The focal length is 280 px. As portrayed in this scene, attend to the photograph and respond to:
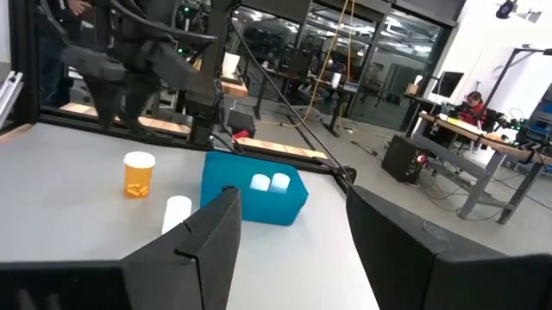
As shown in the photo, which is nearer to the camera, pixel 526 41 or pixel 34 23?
pixel 34 23

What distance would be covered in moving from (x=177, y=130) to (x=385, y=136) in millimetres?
4721

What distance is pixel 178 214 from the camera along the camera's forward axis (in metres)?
0.380

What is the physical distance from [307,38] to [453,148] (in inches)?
103.23

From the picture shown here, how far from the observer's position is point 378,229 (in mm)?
83

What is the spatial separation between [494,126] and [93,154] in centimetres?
396.9

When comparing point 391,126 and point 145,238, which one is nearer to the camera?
point 145,238

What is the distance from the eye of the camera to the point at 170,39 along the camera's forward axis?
376 mm

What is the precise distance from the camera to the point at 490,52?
14.235 ft

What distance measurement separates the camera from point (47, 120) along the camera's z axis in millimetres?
639

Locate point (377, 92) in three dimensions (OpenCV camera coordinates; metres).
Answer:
(1.796, -1.121, 4.929)

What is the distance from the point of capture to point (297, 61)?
3961mm

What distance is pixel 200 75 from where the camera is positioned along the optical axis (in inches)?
23.87

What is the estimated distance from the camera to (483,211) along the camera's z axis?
11.541 ft

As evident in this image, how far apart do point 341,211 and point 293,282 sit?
0.276 m

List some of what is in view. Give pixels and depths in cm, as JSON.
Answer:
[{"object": "teal bin", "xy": [260, 197], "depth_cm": 48.4}]

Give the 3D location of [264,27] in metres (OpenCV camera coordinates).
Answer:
(-0.156, -1.843, 4.019)

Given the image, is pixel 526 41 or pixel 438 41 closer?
pixel 526 41
